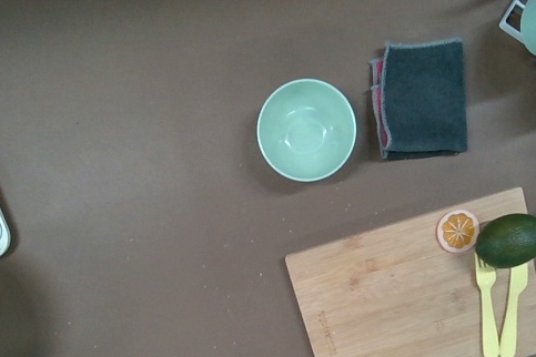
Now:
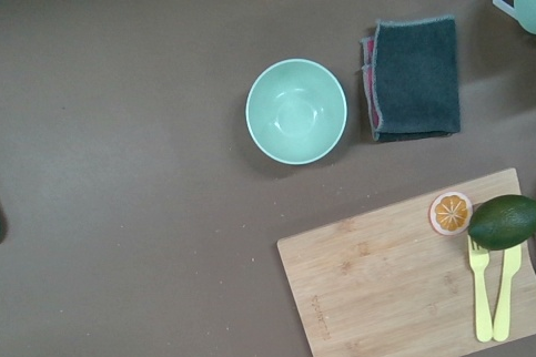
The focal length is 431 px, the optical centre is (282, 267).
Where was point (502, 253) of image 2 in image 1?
[508, 271]
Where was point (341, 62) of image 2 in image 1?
[351, 82]
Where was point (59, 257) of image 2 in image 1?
[68, 270]
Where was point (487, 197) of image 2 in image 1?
[494, 216]
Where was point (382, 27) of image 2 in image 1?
[391, 48]
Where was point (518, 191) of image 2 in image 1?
[525, 210]
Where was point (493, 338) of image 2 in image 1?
[499, 356]
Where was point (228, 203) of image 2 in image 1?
[237, 218]
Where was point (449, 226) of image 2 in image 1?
[456, 244]
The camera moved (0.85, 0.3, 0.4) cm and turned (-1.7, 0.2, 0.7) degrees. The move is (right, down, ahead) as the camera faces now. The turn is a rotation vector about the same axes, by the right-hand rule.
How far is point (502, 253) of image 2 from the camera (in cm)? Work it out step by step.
Same point in image 1: (508, 271)
Lens distortion: small
Without the rotation = (508, 271) rotated by (1.7, -0.2, -0.7) degrees = (506, 255)
Parallax in x = 506 − 502 = 4 px, too small to triangulate
Depth by eye ≈ 57.7 cm
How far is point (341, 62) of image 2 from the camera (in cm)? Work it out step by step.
Same point in image 1: (351, 82)
Lens distortion: small
Without the rotation = (351, 82) rotated by (1.7, -0.2, -0.7) degrees = (348, 66)
Parallax in x = 348 − 341 = 7 px, too small to triangulate
Depth by eye ≈ 54.8 cm
